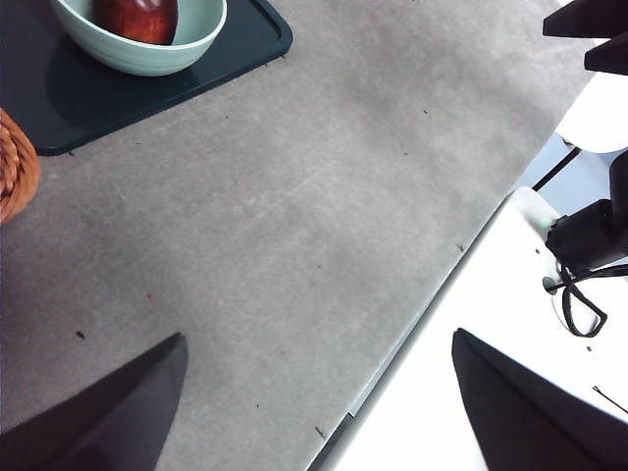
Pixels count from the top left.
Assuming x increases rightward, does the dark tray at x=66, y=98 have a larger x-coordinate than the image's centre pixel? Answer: No.
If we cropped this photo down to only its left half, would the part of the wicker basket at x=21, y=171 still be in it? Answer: Yes.
